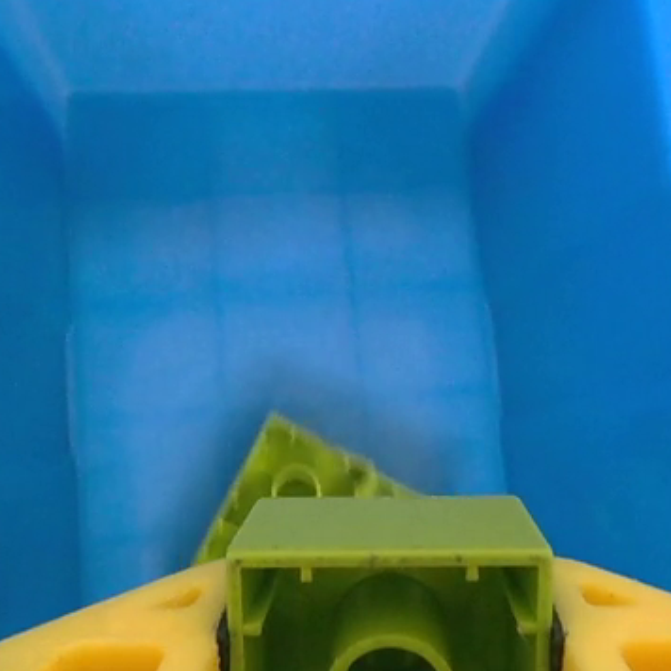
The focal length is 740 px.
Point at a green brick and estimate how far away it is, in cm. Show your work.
Pixel: (391, 619)
Endpoints: (230, 634), (549, 634)
Size in pixels = 549 - 230 = 319 px
Actual size: about 3.1 cm
Depth = focal length * actual size / size in pixels = 740 * 3.1 / 319 = 7.2 cm
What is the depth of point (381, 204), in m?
0.237
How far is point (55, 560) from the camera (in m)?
0.184
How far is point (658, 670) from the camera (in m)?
0.068
